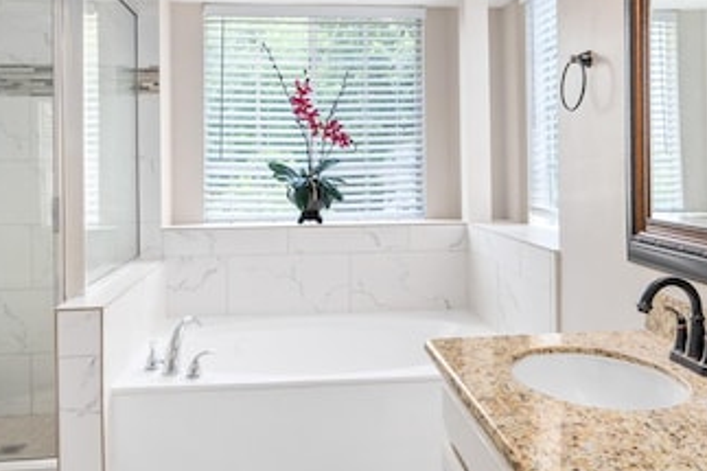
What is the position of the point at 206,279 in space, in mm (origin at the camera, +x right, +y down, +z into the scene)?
(-730, 203, 3132)

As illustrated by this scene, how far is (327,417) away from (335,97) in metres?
1.78

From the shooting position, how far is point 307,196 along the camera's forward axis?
3.22 m

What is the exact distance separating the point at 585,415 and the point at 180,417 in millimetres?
1560

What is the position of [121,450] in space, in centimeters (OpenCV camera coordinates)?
(-80, 72, 223)

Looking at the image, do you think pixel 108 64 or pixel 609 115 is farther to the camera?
pixel 108 64

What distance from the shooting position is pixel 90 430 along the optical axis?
2155 mm

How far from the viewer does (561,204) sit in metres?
2.12

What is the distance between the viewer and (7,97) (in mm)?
2553

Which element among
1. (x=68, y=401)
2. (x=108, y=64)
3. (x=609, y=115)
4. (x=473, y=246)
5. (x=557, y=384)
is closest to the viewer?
(x=557, y=384)

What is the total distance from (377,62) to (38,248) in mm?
1938

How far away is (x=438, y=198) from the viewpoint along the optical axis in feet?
11.3

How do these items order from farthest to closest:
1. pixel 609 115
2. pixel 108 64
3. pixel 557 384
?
pixel 108 64 → pixel 609 115 → pixel 557 384

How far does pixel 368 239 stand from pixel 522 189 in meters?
0.84

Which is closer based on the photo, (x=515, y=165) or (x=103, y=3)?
(x=103, y=3)

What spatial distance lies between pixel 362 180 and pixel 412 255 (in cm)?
52

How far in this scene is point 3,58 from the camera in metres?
2.50

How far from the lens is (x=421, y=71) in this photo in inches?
134

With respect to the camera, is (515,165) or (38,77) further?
(515,165)

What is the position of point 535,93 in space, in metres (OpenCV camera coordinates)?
(0.92, -0.73, 3.08)

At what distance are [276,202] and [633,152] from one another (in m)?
2.10

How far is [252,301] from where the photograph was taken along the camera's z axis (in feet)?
10.4

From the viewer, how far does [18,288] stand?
2.58m
